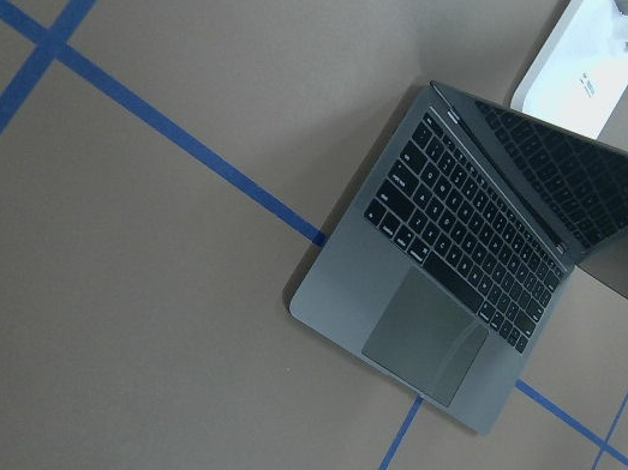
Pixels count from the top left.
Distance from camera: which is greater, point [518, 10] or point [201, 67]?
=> point [518, 10]
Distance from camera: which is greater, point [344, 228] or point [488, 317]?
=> point [488, 317]
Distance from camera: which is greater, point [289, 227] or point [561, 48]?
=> point [561, 48]
